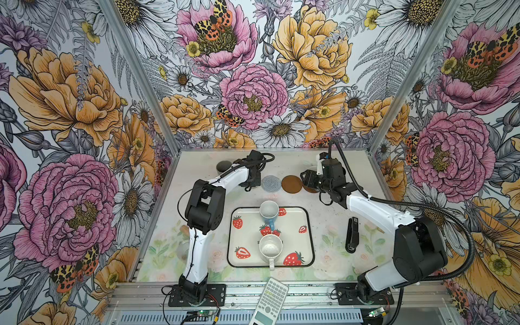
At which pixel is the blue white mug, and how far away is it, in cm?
(269, 209), 92.8 cm
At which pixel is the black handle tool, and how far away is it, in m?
(352, 240), 0.835 m
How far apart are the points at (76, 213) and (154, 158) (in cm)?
48.6
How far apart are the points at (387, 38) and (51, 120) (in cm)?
117.6
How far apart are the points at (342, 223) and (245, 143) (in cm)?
70.4
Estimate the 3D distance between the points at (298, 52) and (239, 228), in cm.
80.8
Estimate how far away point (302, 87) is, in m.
0.994
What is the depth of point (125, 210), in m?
0.826
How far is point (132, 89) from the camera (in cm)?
88.0
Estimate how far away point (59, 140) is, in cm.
56.7
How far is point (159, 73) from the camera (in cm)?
93.4
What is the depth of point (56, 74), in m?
0.558
